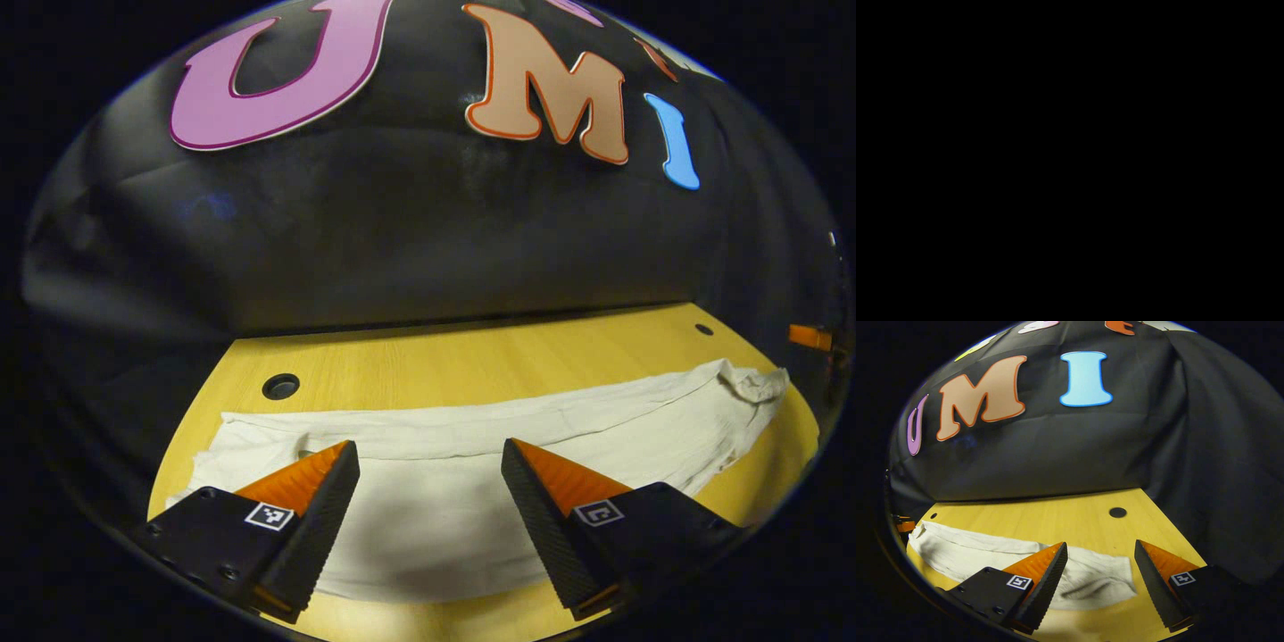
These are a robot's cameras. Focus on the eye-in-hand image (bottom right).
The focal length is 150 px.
how far away is the trousers at (x=1080, y=584) from the camera in this shot
No need to be exact.
20 cm.

Farther one, the surface at (x=1102, y=445) or the surface at (x=1133, y=490)?
The surface at (x=1133, y=490).

Depth reading at the surface at (x=1148, y=482)? No need to be exact.
52 cm.

Tell me whether the surface at (x=1109, y=413) is closer to the camera than the surface at (x=1135, y=527). Write 1 for yes and 0 for no.
0

Give me the depth of the surface at (x=1158, y=386). No need to be exact.
36 cm.

Judge whether the surface at (x=1121, y=382) lies more than 22 cm away from the camera. Write 1 for yes and 0 for no.
1

